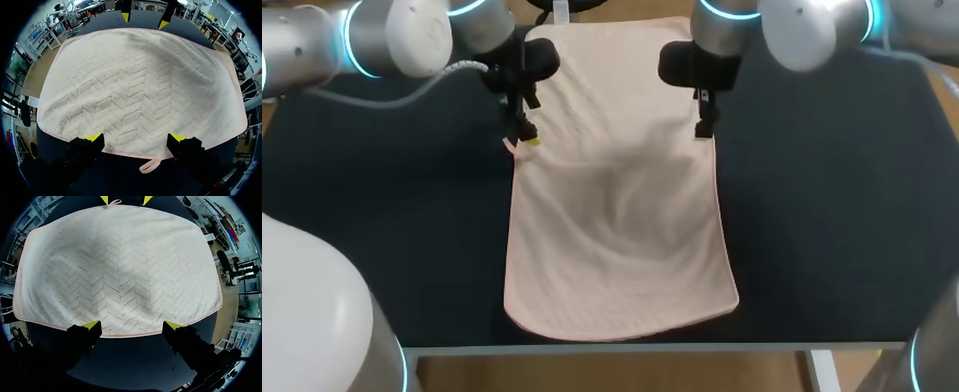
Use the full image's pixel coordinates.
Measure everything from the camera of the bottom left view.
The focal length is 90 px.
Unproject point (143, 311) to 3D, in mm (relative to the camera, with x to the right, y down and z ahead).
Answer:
(19, 31, 149)

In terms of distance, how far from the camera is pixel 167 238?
170 millimetres

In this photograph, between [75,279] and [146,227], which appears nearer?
[75,279]

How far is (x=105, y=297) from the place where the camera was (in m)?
0.144

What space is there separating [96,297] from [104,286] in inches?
0.94

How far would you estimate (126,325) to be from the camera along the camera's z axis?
0.143m

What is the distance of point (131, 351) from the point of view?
0.472 feet

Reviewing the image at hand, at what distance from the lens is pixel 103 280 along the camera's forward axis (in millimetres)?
146

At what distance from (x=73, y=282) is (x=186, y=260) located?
0.258 m

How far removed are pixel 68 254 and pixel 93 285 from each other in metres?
0.108

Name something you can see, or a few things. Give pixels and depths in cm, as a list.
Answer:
- towel (118, 265): 15.2 cm

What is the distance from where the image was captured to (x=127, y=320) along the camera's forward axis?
144mm

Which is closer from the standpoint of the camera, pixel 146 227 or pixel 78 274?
pixel 78 274

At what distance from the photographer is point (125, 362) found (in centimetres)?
14.1

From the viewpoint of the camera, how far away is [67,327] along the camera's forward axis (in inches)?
5.05

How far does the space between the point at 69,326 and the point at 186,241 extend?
358 mm

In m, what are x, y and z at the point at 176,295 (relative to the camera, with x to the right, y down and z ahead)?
(0.088, 0.004, 0.161)
